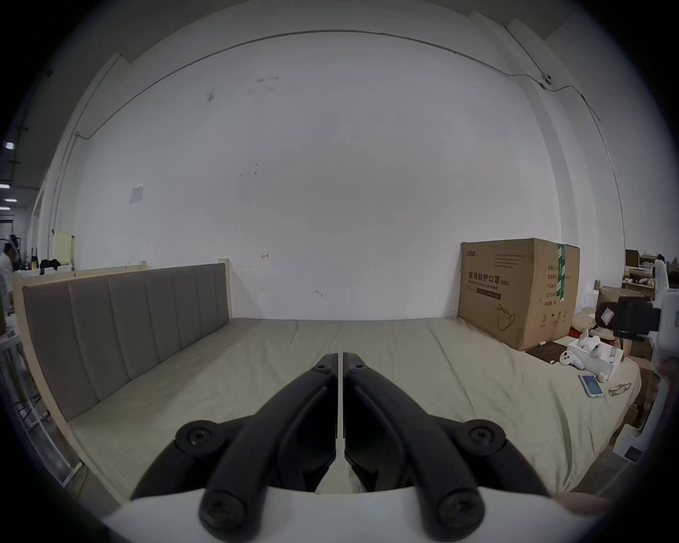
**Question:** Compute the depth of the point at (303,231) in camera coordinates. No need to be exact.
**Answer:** 117 cm

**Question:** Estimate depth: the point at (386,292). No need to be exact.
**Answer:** 120 cm

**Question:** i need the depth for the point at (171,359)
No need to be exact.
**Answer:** 57 cm

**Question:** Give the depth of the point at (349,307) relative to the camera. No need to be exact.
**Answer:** 121 cm

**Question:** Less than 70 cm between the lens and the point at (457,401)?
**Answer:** yes

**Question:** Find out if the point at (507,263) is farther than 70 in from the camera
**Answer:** no

